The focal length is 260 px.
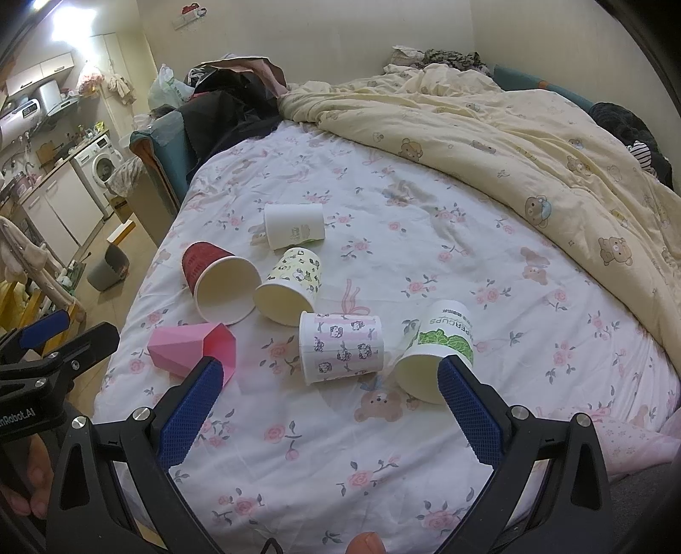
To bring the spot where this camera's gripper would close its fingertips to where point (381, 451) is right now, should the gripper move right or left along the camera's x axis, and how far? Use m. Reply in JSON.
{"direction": "right", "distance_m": 0.043}

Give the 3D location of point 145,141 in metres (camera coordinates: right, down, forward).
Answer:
(-0.422, -0.326, 0.422)

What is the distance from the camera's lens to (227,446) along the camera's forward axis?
20.7cm

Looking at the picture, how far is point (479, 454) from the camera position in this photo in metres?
0.065

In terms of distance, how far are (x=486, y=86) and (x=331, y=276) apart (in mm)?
1227

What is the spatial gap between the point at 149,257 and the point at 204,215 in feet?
3.751

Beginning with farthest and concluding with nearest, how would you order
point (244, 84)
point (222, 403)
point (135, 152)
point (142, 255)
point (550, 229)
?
point (142, 255) > point (244, 84) > point (135, 152) > point (550, 229) > point (222, 403)

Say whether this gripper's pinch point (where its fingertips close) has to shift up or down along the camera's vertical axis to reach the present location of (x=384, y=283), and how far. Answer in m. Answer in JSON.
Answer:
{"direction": "up", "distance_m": 0.037}

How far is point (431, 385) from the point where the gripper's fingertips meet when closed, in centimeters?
12.7

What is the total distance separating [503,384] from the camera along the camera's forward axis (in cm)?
20.4

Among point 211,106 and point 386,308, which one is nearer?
point 386,308

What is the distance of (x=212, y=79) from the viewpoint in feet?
2.681

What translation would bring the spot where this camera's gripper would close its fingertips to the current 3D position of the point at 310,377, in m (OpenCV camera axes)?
(-0.018, 0.046, 0.090)

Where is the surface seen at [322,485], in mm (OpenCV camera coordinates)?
(-6, 168, 171)

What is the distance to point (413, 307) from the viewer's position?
0.970ft

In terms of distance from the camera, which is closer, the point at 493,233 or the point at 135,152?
the point at 493,233

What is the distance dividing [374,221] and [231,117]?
0.840 metres

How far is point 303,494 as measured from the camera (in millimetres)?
166

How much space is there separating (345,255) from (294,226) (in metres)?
0.081

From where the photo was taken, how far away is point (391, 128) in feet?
1.641

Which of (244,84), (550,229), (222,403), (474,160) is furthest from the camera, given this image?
(244,84)

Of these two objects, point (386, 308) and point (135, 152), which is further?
point (135, 152)

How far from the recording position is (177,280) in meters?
0.356

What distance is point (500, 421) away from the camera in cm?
6.1

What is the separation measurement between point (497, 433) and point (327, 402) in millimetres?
196

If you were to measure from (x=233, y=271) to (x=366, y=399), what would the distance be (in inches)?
7.86

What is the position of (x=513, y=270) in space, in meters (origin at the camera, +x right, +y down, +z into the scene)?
(0.246, -0.018, 0.289)
